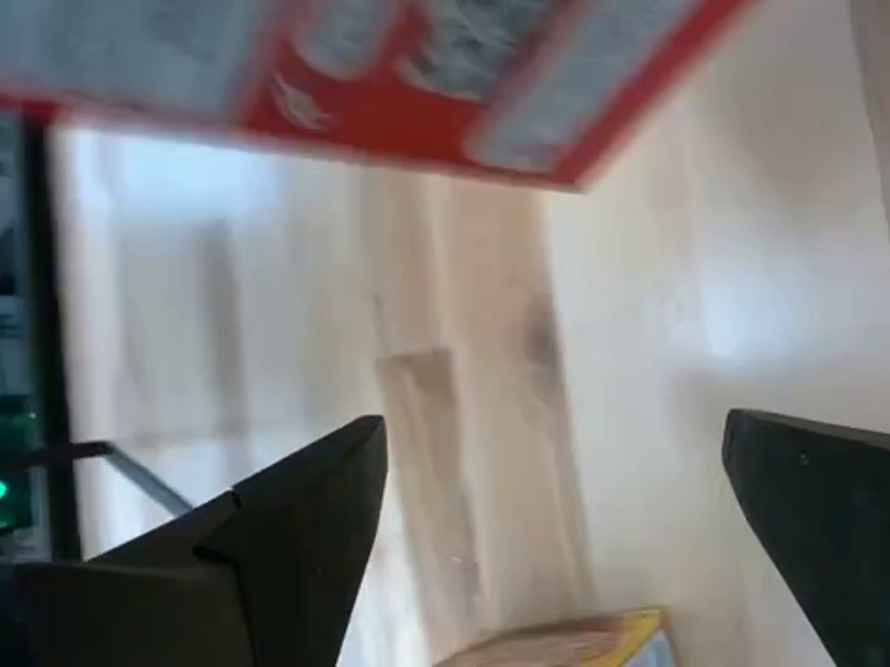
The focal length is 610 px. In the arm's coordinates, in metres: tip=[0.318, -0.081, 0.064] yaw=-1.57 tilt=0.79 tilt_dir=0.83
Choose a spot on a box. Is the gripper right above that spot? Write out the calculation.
Box: pixel (617, 639)
Going straight down, the gripper lands at: (678, 438)
Error right in the picture ≈ -0.017 m
Error up in the picture ≈ -0.052 m
Picture right, in the arm's axes = (cos(yaw), sin(yaw)) = (cos(-1.57), sin(-1.57)) = (0.001, -1.000)
Picture up, in the arm's axes = (-sin(yaw), cos(yaw)) = (1.000, 0.001)
Move = error right * picture right + error up * picture up = -0.017 * (0.001, -1.000) + (-0.052) * (1.000, 0.001) = (-0.052, 0.017) m
New position = tip + move = (0.318, -0.081) + (-0.052, 0.017) = (0.266, -0.064) m
Length of the move = sqrt((-0.052)^2 + 0.017^2) = 0.055 m
Lined up (within 0.02 m)? 0.055 >= 0.02, so no
